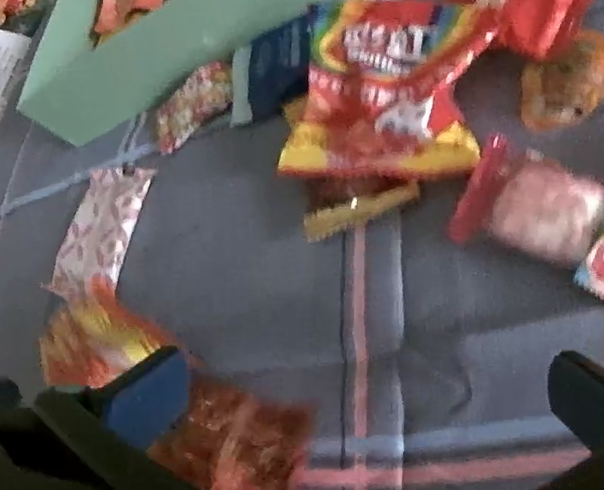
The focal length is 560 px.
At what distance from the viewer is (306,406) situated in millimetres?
205

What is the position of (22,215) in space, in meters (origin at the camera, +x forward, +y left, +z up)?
(0.387, 0.213, 0.020)

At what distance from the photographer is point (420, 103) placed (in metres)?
0.194

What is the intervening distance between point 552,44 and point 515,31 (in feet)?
0.051

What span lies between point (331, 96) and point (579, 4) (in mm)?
106

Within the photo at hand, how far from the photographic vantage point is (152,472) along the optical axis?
0.067 m

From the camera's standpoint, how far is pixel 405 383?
0.612 ft

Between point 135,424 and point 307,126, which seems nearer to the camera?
point 135,424

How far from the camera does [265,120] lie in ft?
0.894

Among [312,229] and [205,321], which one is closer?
[312,229]

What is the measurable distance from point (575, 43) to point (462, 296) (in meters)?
0.102

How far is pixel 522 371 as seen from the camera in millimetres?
165

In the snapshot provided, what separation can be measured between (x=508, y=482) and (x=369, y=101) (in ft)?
0.469

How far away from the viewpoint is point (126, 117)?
0.345m

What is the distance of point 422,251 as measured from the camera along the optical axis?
20.2 centimetres

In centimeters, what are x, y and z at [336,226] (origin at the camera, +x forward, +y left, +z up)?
(22.0, -1.3, 0.7)

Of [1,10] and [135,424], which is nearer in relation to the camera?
[135,424]

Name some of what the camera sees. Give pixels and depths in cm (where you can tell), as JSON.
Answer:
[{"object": "blue plaid cloth", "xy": [495, 325], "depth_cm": 17.6}, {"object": "orange packet", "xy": [233, 445]}, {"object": "red-and-yellow bag", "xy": [383, 84], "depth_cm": 20.6}]
